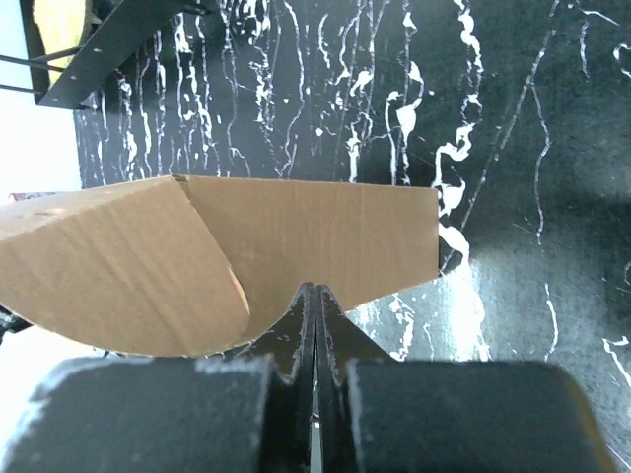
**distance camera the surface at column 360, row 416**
Around 3.1 centimetres

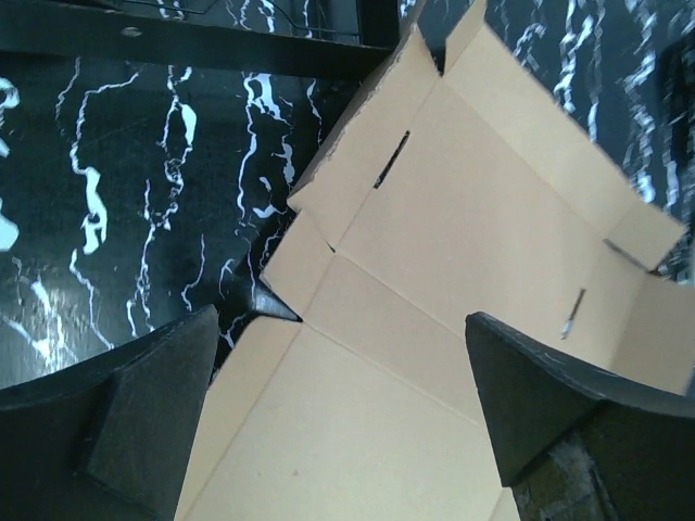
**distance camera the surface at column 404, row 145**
Around 34.9 centimetres

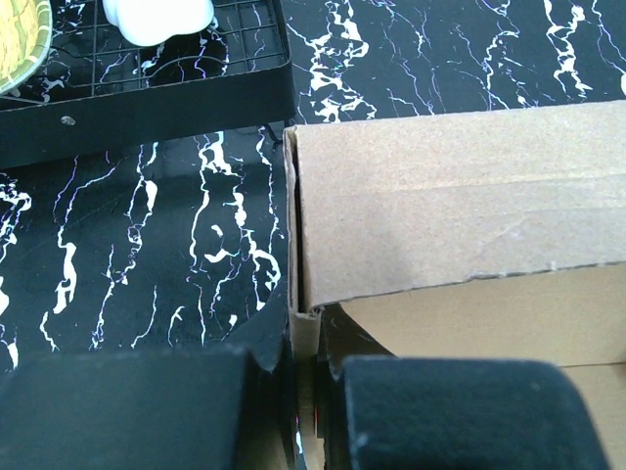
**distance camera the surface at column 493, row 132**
Around 10.9 centimetres

